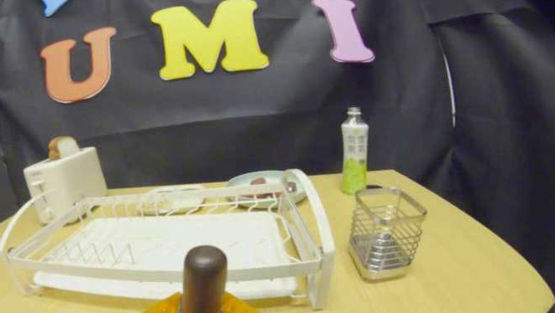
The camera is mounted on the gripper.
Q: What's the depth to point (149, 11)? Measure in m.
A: 0.691 m
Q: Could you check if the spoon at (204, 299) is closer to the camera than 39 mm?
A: No
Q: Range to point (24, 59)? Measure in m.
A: 0.601 m
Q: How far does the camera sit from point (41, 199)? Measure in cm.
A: 38.7 cm
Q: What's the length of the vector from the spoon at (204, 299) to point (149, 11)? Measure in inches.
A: 37.1 in
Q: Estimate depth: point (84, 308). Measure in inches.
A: 7.9 in
